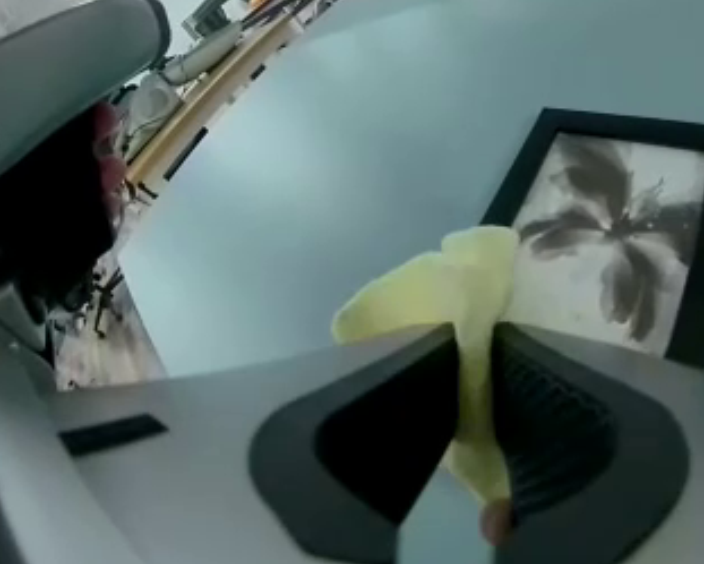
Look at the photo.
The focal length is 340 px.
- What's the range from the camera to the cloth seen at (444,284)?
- About 11.8 cm.
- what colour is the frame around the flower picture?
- the frame is black.
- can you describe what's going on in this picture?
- a gripper is holding a soft-looking yellow item over a pale surface, next to a framed picture of a dark flower, with a cluttered room in the background.
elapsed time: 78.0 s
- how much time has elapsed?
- 78.0 seconds have elapsed.
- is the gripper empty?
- no, it's holding something yellow between its jaws.
